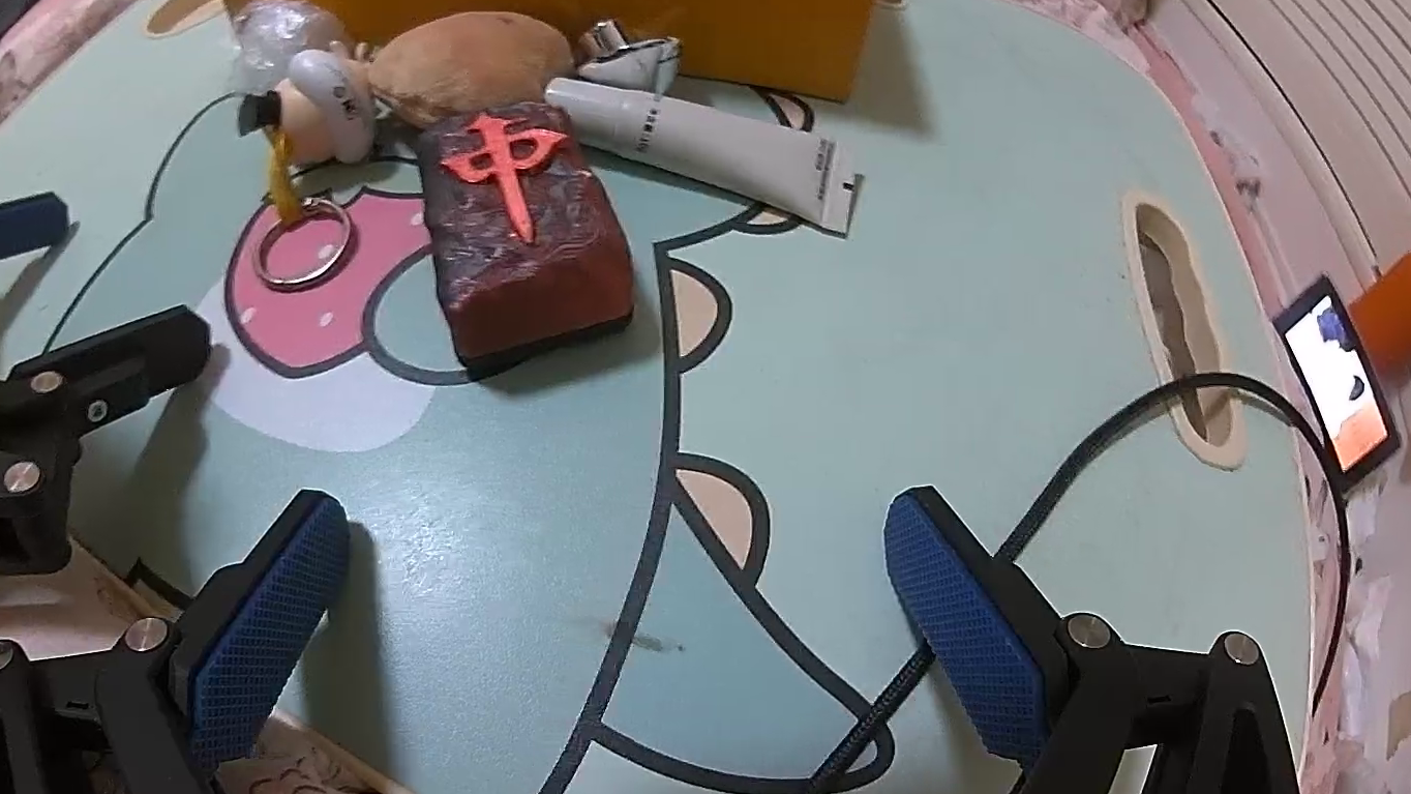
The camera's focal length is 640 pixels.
If you cut the picture in two and binned the half without the doll keychain, which half, left or right, did you bin? -> right
Suppose the picture is shown in a mirror. Does the tan plush then appear on the right? -> yes
Suppose the white tube stays put and the tan plush is blown toward it. Would the tan plush drift to the right in the photo? -> yes
Suppose the doll keychain gets flicked horizontally so it crosses the whole picture before leaving. Does it go right or left? -> right
